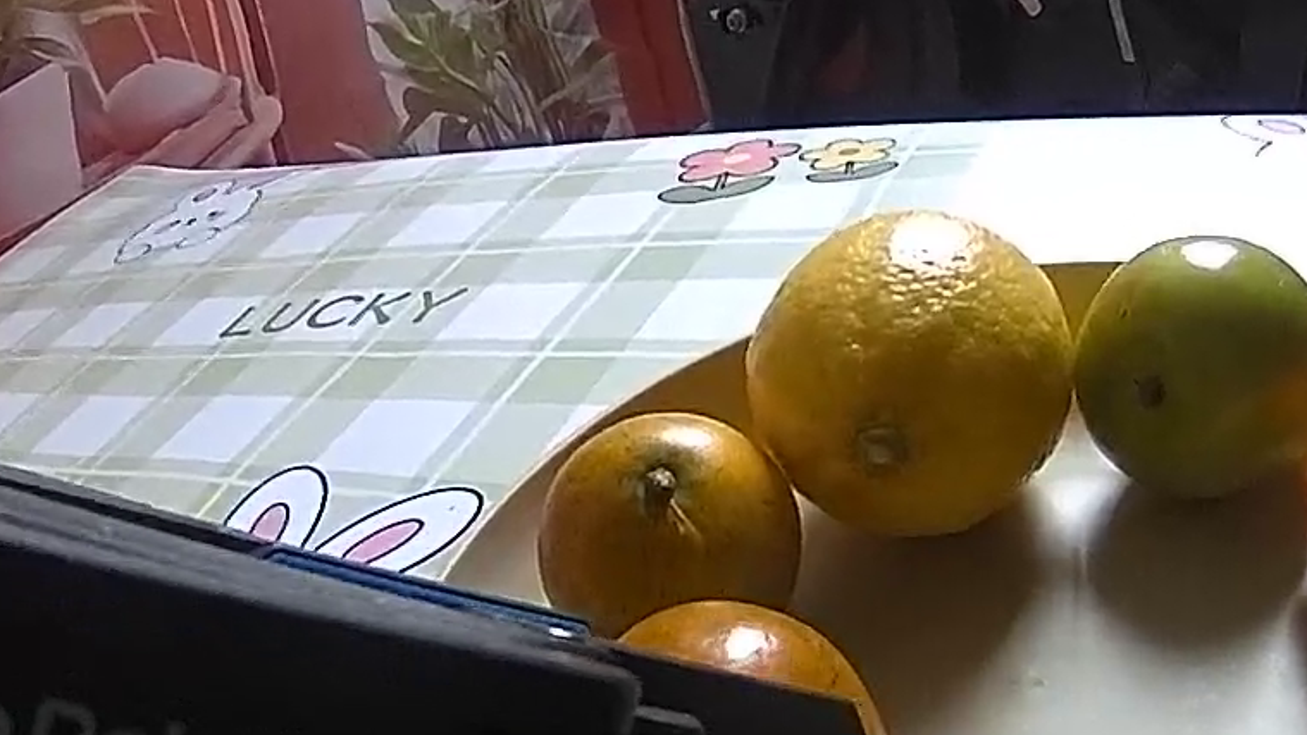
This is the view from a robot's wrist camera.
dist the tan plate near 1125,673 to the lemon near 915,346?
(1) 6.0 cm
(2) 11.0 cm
1

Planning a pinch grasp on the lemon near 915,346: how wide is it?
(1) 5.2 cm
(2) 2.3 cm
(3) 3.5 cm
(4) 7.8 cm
1

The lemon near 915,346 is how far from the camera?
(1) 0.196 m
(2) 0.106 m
1

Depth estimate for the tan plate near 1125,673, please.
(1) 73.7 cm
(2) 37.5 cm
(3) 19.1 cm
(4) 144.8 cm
3

